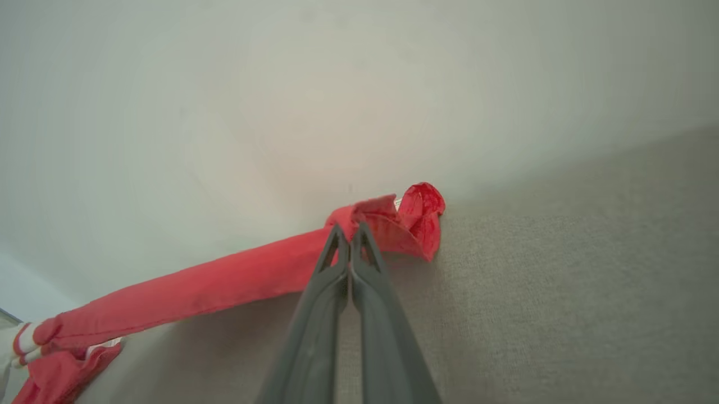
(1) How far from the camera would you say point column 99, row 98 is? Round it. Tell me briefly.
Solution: 46 cm from the camera.
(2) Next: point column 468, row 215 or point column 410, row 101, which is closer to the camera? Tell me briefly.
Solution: Point column 468, row 215 is closer.
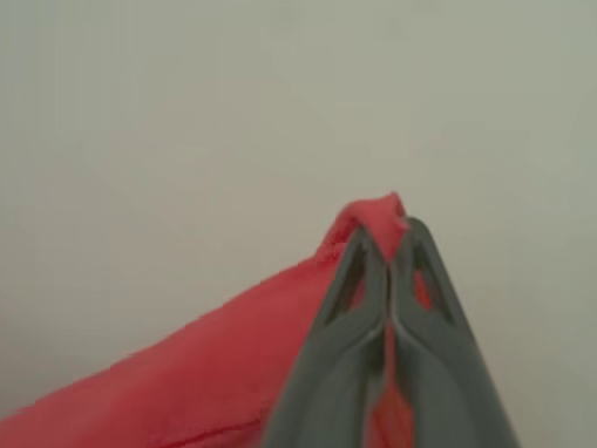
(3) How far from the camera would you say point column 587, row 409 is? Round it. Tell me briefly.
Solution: 23 cm from the camera.
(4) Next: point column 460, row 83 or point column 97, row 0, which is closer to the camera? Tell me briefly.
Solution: Point column 460, row 83 is closer.
